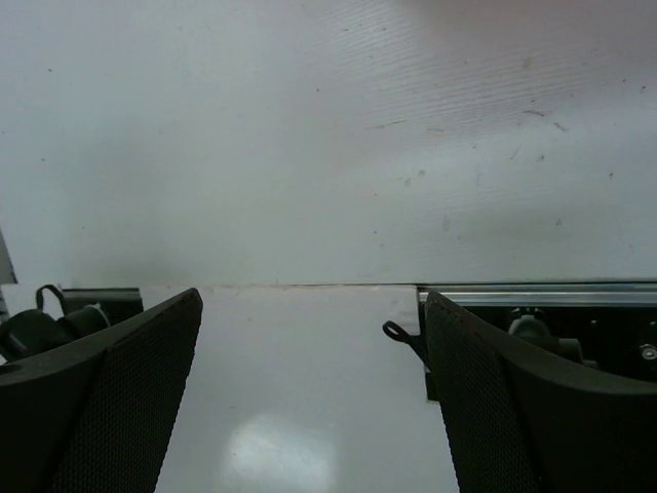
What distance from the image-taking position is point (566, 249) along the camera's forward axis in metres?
0.34

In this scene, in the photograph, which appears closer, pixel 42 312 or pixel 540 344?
pixel 540 344

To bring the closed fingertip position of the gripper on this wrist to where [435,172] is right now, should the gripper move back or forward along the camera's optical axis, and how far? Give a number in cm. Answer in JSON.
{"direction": "forward", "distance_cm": 21.9}

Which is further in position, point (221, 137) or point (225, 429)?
point (225, 429)

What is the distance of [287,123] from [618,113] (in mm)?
289

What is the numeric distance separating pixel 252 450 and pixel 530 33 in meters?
0.59

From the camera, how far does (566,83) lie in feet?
1.01

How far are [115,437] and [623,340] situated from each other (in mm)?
380

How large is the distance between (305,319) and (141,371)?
1.235ft

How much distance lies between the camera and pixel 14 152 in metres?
0.65

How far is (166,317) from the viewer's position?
4.59 inches

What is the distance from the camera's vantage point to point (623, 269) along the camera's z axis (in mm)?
324

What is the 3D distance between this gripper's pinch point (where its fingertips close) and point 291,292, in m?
0.33

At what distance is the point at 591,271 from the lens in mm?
334

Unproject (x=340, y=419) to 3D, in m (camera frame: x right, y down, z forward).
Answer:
(0.014, 0.204, 0.490)

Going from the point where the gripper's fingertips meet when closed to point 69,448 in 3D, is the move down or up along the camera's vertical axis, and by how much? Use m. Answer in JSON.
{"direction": "down", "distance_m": 0.020}

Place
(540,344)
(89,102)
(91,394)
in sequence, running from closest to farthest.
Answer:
(91,394) → (540,344) → (89,102)

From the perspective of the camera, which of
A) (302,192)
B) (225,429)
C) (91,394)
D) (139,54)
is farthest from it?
(225,429)

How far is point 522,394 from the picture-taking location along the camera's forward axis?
72mm

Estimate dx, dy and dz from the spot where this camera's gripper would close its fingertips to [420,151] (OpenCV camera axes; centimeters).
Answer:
(9.1, -11.0, 22.0)

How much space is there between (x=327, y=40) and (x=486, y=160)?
0.19 meters

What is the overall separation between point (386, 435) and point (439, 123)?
0.35m

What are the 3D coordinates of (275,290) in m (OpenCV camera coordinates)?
(-0.064, 0.045, 0.481)

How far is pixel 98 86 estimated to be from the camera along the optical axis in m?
0.53

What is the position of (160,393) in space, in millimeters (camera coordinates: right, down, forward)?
(-48, 40, 113)

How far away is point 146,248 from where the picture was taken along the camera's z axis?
0.57 metres

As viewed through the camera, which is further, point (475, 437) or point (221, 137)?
point (221, 137)
